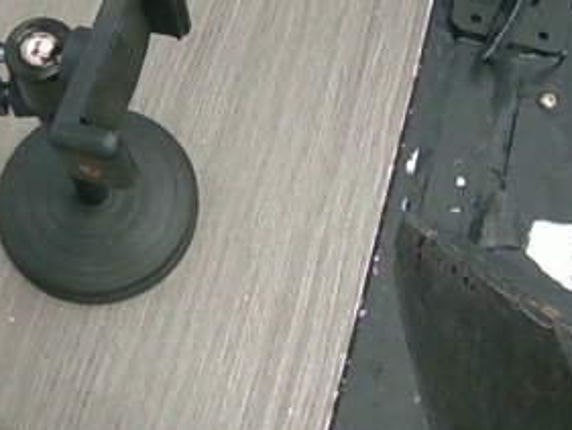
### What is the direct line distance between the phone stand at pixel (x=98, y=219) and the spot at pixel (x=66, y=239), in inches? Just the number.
0.8

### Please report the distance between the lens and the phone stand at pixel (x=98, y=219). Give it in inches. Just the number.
16.5

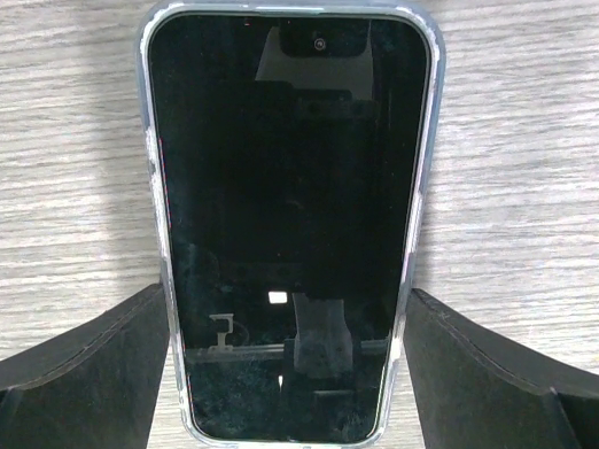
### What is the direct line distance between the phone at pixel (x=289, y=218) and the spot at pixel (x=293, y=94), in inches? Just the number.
1.4

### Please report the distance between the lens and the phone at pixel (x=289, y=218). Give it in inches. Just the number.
5.2

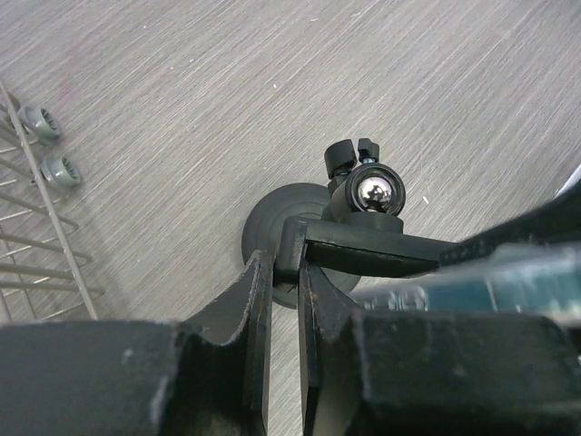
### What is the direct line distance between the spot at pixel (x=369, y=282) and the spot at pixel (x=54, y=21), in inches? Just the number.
16.3

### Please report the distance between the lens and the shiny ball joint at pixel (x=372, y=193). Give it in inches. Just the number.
5.8

